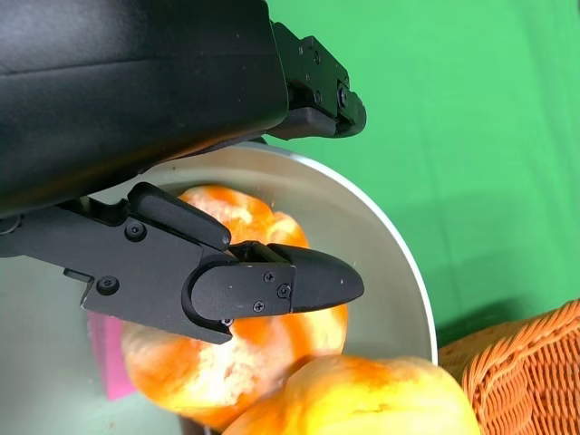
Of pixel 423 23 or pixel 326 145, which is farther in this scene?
pixel 423 23

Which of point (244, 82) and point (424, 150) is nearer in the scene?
point (244, 82)

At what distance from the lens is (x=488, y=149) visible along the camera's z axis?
0.327 metres

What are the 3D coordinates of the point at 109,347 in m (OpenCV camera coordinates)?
(-0.105, 0.073, 0.196)

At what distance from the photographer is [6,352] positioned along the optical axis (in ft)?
0.606

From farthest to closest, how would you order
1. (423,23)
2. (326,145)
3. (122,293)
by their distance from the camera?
1. (423,23)
2. (326,145)
3. (122,293)

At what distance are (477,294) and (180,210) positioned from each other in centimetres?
29.0

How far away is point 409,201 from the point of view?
289 millimetres

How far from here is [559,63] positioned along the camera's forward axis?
1.243ft

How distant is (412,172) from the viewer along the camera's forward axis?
11.46 inches

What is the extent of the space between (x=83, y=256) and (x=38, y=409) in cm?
15.0

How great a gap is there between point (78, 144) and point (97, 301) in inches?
2.01

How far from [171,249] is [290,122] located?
0.069 m

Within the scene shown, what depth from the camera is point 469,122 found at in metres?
0.320

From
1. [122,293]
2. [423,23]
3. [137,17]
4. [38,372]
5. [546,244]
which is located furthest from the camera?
[546,244]

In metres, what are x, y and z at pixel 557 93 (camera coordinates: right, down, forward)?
(0.280, -0.134, 0.373)

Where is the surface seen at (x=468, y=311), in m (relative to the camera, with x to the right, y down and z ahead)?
(0.151, 0.081, 0.306)

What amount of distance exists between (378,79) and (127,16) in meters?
0.250

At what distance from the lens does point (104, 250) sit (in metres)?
0.096

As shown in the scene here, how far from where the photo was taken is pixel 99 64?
0.065 metres

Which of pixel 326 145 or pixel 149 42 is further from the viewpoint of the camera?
pixel 326 145

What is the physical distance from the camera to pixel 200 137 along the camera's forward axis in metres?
0.081

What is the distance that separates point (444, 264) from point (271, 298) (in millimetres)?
221
